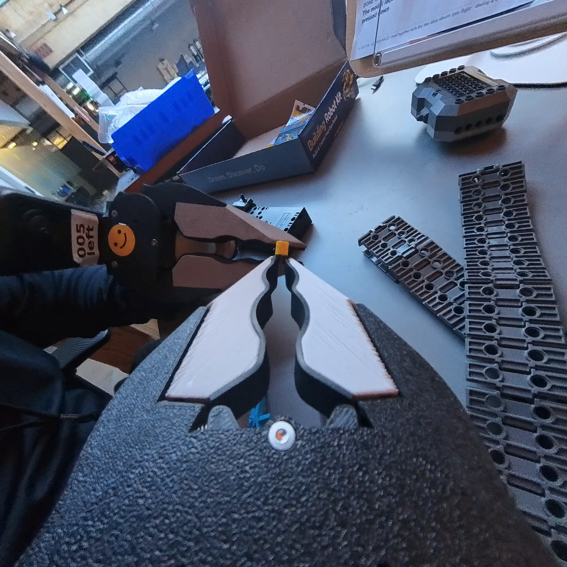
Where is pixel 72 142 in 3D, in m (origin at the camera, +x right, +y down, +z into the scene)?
(-4.155, -2.771, 4.685)

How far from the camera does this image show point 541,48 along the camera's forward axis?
259mm

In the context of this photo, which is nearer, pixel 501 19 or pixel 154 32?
pixel 501 19

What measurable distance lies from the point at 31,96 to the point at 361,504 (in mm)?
5750

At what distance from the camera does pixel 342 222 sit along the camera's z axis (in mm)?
265

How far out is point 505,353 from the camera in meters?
0.122

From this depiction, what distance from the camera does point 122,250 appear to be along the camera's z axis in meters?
0.189

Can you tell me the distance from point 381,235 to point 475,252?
2.54 inches

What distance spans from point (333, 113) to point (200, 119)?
0.480 m

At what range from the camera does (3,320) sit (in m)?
0.305

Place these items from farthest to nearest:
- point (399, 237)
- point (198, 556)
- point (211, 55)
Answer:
point (211, 55) > point (399, 237) > point (198, 556)

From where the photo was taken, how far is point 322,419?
0.158 meters

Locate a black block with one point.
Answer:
(276, 217)

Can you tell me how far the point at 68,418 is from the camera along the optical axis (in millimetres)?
254

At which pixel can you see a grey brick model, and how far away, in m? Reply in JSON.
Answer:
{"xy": [463, 104], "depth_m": 0.212}

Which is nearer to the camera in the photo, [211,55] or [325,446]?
[325,446]

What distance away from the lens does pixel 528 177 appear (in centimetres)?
18.7

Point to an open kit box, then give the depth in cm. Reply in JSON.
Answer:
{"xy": [276, 153], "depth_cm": 35.4}

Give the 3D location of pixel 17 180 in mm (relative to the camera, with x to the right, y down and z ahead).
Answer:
(-4113, -1593, 3683)

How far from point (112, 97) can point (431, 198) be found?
277.42 inches
